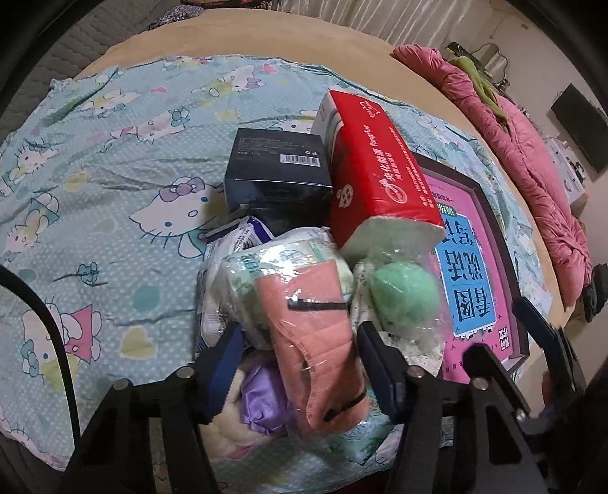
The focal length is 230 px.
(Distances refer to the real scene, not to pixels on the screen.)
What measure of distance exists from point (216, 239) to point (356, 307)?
12.0 cm

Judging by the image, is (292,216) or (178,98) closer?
(292,216)

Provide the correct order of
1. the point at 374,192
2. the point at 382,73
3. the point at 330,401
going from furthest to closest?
the point at 382,73
the point at 374,192
the point at 330,401

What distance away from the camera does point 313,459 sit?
134mm

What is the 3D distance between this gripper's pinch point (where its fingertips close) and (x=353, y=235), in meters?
0.06

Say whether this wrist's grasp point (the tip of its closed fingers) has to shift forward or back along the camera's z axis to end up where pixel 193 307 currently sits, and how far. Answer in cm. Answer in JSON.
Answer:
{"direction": "forward", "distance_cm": 2.7}

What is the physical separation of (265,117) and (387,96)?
0.34 metres

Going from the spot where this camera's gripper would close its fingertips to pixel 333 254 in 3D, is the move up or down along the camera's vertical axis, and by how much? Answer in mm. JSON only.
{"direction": "up", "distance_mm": 42}

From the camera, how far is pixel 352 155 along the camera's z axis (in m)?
0.15

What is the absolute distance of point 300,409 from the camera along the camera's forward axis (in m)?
0.10

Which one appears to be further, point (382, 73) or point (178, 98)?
point (382, 73)

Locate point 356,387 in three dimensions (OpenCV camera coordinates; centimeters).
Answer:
(2.7, 6.1, 10.4)

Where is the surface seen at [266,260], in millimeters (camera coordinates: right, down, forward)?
(-19, -3, 126)

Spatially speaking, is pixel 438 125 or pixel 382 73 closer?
pixel 438 125

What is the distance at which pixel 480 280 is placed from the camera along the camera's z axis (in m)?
0.25

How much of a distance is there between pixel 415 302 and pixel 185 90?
1.338ft

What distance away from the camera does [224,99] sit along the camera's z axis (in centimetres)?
26.6

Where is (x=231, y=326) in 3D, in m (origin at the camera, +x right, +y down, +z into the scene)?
(-0.032, 0.028, 0.100)

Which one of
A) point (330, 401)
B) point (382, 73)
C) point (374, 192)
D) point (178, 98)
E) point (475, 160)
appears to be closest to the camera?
point (330, 401)

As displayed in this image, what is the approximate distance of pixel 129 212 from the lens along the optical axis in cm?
17.1

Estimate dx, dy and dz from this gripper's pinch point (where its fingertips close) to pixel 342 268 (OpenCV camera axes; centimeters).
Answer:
(2.6, -3.3, 1.4)

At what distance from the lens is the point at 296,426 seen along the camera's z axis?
4.05 inches

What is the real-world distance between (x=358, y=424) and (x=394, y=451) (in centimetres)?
10.1

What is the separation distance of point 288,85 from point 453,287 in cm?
40.2

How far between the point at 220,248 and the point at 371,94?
46.7cm

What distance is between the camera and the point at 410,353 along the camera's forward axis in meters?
0.13

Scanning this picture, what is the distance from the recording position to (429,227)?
0.14m
